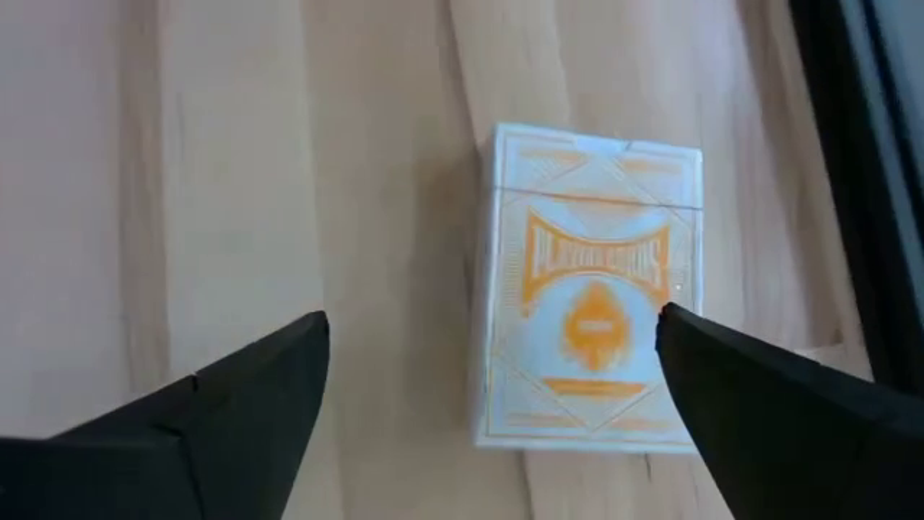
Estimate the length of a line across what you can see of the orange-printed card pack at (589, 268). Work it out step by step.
Real size ≈ 9.2 cm
Edge pixels: (580, 448), (596, 138)
Apparent size = √((596 - 580)² + (448 - 138)²) = 310 px
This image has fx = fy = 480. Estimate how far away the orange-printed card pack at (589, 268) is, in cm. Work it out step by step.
Depth = focal length · real size / apparent size = 480 · 9.2 / 310 = 14.2 cm
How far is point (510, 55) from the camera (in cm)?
17.1
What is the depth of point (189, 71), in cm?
15.3
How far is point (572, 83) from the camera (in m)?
0.173
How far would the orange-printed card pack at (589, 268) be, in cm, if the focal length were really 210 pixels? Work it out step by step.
Depth = focal length · real size / apparent size = 210 · 9.2 / 310 = 6.2 cm
